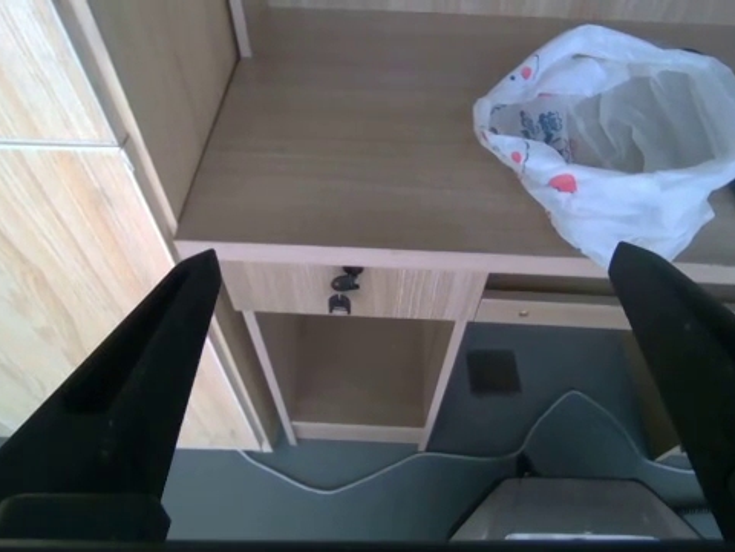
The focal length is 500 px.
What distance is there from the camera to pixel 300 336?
3.439ft

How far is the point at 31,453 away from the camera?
0.071m

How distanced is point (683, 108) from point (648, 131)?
4.2 cm

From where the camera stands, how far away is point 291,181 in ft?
1.760

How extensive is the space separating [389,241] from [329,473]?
0.717 m

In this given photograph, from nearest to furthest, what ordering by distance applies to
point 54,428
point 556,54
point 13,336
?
point 54,428 < point 556,54 < point 13,336

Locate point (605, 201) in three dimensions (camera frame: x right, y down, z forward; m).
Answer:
(0.207, -0.064, 0.435)

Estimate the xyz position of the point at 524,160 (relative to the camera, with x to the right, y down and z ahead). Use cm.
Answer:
(14.4, -10.5, 46.1)

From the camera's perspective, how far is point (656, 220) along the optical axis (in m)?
0.437

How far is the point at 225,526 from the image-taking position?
3.240ft

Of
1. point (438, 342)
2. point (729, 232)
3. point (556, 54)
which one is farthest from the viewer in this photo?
point (438, 342)

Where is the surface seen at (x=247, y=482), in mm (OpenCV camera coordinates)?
(-251, 432, 1031)

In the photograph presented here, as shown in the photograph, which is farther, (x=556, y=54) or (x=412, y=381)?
(x=412, y=381)

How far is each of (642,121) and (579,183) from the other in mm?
242

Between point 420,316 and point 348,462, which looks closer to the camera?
point 420,316

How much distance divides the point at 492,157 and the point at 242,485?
2.738 feet

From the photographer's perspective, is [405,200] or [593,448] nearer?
[405,200]

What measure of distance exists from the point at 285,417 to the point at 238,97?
579mm

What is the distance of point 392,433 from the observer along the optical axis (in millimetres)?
1003

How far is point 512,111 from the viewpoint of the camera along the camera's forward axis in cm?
57.7

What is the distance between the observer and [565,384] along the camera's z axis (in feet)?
3.733

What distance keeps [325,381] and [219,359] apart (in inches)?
14.84

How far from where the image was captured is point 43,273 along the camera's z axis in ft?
1.760
